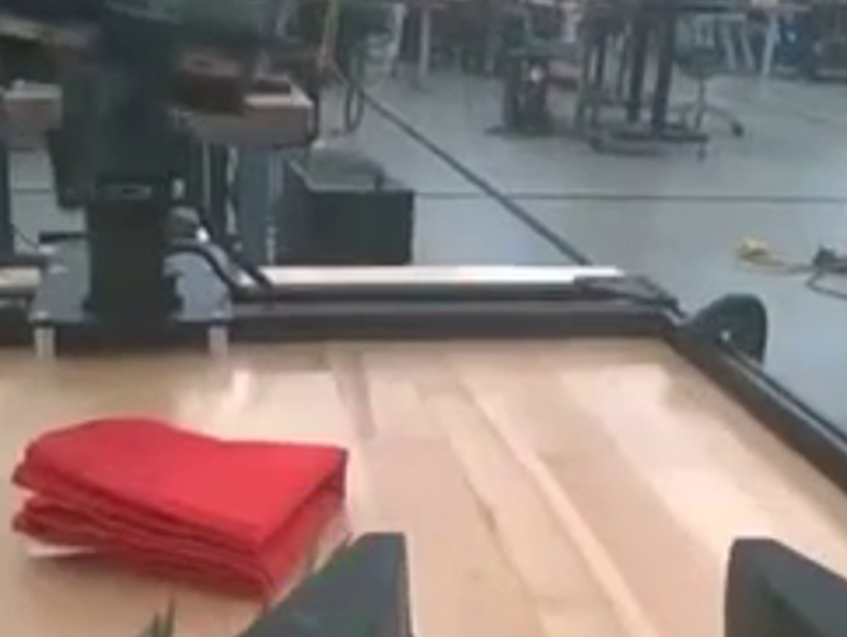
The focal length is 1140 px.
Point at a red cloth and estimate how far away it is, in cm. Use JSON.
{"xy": [204, 509], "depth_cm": 48.1}
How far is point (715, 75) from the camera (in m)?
4.74
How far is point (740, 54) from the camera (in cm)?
471.0
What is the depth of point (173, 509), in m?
0.48
